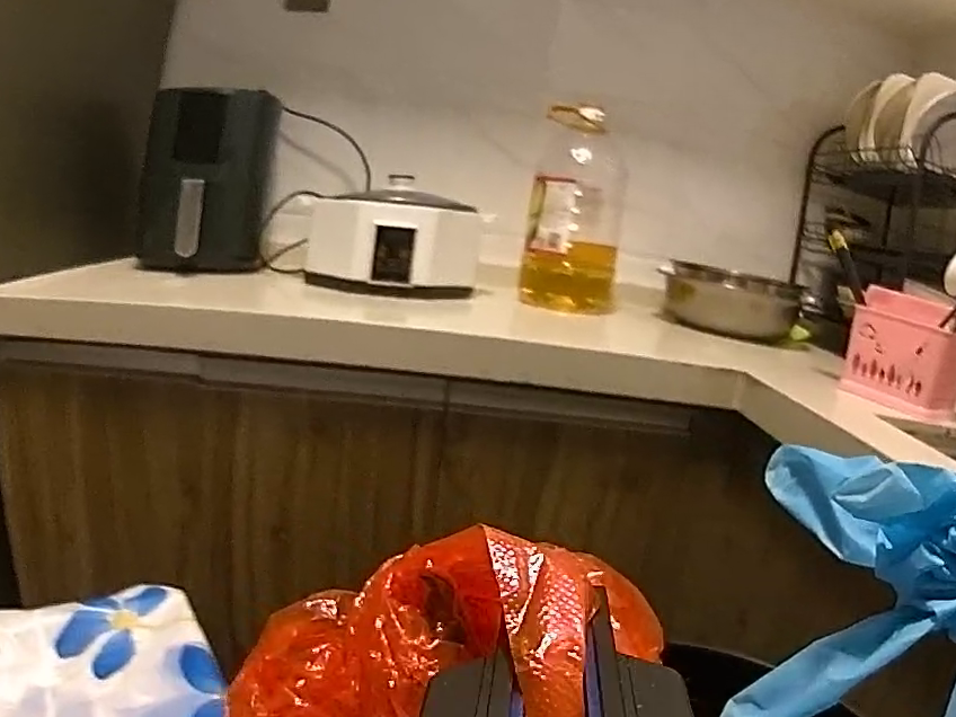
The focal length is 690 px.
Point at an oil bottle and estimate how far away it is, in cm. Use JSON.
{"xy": [575, 209], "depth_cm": 103.1}
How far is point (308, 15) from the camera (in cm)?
104.7
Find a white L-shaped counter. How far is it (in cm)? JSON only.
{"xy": [362, 321], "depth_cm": 70.4}
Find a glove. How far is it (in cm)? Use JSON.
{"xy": [923, 559], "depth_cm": 13.4}
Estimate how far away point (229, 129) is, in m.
0.908
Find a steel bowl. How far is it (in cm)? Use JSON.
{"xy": [734, 294], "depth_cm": 109.3}
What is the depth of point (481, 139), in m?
1.173
